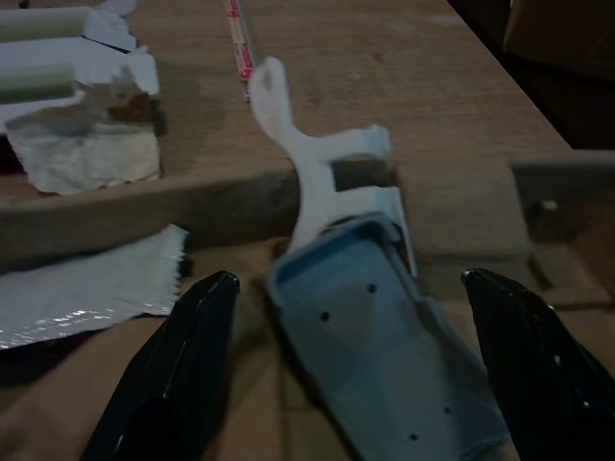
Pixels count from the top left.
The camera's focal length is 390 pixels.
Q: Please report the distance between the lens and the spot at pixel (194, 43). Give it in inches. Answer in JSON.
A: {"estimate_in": 10.6}
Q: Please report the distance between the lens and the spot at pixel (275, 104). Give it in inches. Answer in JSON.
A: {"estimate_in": 5.9}
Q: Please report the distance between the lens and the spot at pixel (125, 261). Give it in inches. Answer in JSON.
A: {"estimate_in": 5.3}
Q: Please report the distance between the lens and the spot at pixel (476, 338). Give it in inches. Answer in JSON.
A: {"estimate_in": 5.1}
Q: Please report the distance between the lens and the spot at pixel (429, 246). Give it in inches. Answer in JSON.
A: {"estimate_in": 5.5}
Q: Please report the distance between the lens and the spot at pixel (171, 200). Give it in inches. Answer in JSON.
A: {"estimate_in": 5.3}
